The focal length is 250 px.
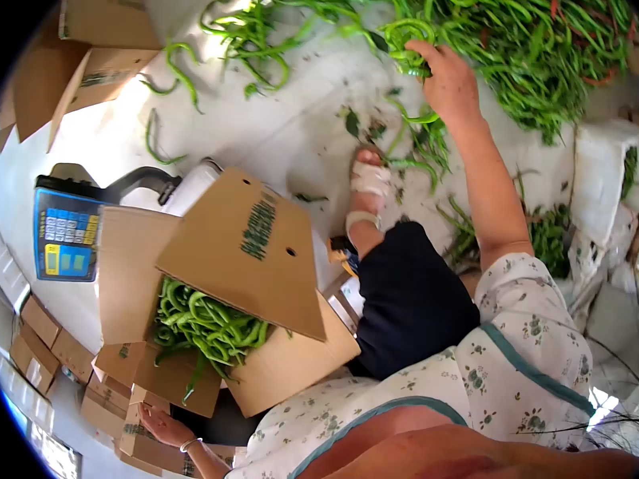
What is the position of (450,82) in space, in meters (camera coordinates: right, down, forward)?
(0.143, -0.182, 0.207)

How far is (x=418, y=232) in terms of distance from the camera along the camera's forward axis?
0.999ft

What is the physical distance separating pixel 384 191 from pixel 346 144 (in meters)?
0.135

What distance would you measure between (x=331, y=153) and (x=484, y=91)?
439mm

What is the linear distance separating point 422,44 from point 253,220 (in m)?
0.324

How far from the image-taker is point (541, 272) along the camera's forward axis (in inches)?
6.76

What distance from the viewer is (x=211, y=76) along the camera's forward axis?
396mm

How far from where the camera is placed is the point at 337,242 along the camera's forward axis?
2.058ft

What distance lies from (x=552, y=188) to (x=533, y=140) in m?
0.236

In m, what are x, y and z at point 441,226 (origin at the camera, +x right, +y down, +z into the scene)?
(0.345, -0.039, 0.636)

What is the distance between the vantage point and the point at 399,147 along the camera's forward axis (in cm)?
51.8

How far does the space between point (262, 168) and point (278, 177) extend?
4.3 cm

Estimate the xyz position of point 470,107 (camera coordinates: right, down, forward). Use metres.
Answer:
(0.171, -0.156, 0.215)

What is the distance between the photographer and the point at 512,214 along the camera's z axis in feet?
0.789

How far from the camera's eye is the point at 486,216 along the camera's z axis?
265 mm

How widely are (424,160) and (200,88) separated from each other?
550mm

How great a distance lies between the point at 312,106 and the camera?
47.1cm

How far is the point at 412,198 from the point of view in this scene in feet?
1.954
